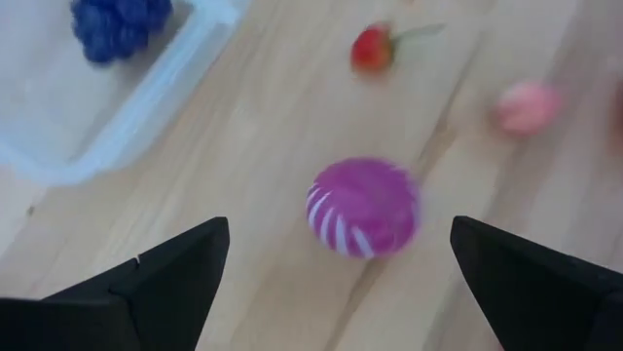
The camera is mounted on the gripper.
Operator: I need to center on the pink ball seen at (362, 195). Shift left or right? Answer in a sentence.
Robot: To reach the pink ball seen at (362, 195), the hand has to go right.
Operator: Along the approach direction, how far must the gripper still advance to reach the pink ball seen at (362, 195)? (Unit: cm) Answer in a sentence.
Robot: In the pointing direction, the distance still to close between the jaws and the pink ball seen at (362, 195) is 3.4 centimeters.
